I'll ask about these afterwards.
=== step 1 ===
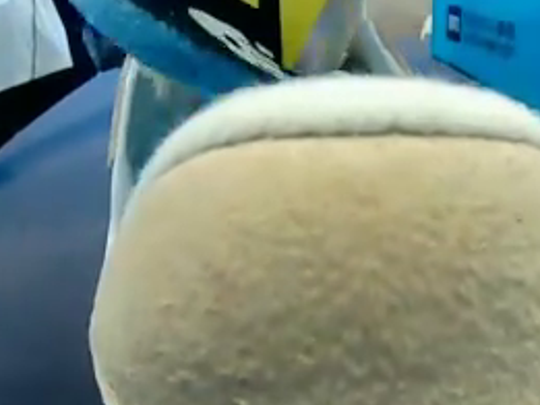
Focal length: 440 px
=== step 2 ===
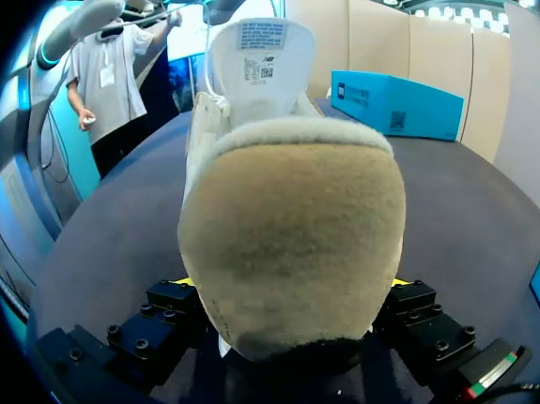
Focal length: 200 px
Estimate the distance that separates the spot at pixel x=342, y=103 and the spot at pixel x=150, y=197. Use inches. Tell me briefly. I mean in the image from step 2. approx 23.2 inches
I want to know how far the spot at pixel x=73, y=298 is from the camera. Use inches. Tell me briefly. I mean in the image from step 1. Looks like 8.3 inches.
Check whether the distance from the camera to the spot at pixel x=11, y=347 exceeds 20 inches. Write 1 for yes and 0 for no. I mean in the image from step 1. 0
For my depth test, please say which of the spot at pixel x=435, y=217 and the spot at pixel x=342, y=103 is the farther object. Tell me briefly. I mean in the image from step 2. Looks like the spot at pixel x=342, y=103.
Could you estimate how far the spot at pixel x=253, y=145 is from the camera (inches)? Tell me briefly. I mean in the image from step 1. I'd estimate 2.0 inches.
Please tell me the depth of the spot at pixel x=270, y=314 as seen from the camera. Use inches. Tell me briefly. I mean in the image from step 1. Somewhere near 1.8 inches.
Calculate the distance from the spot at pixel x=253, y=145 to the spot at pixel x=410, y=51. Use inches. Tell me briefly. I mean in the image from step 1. Just about 30.7 inches.
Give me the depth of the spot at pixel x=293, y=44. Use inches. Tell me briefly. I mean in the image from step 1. The spot at pixel x=293, y=44 sits about 4.8 inches away.
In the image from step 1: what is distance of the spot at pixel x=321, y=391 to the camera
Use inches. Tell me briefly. Somewhere near 1.8 inches.
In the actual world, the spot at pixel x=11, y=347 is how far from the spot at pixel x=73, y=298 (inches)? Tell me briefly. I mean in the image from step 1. Around 1.7 inches, point to point.
